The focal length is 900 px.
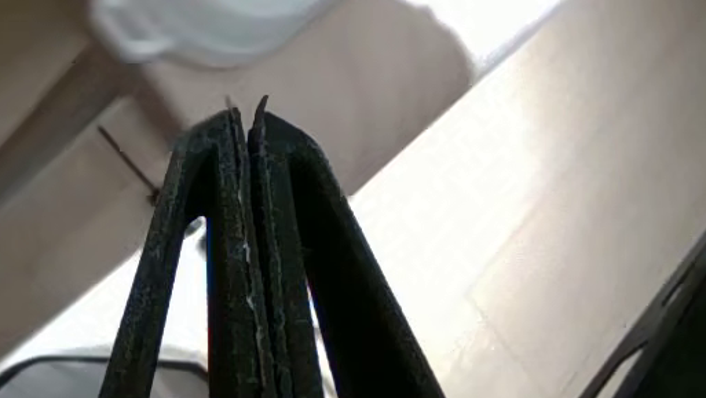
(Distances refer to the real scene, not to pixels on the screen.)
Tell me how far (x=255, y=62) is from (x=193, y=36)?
0.090 ft

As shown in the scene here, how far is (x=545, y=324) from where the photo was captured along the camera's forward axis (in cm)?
135.1

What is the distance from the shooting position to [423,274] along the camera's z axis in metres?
1.233

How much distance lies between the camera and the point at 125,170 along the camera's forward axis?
1001mm

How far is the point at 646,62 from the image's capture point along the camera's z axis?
1.595m

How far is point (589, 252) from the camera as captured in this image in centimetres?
143.2

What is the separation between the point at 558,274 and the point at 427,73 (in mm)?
1126

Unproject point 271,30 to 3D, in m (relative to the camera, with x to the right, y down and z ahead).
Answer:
(-0.022, -0.044, 0.232)

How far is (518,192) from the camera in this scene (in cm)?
136.6

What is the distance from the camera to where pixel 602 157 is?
1.487 m

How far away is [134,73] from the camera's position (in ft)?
0.768

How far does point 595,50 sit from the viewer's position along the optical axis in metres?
1.524

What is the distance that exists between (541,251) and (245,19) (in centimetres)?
119.5

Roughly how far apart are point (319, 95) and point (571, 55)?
1284 millimetres

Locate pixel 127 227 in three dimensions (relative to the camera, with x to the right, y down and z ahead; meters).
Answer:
(-0.264, 0.034, 0.995)

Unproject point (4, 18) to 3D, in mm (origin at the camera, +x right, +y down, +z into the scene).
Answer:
(-397, -206, 944)
